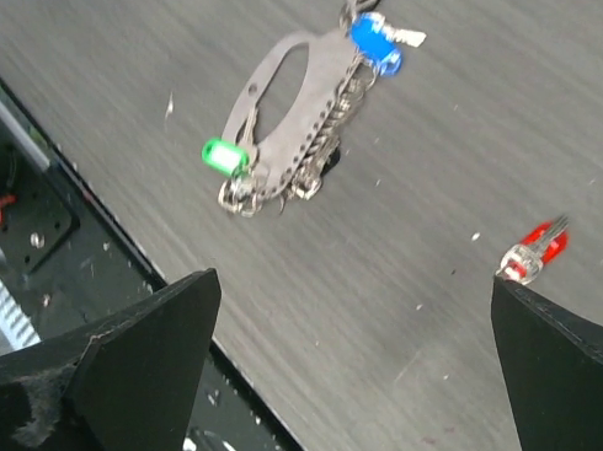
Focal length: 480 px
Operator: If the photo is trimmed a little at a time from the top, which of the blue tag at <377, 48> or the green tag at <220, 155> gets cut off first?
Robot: the blue tag
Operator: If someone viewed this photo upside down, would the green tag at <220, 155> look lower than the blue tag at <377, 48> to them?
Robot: no
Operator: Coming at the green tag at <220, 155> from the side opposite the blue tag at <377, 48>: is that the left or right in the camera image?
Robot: left
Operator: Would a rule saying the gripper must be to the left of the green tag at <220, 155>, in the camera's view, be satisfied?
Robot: no
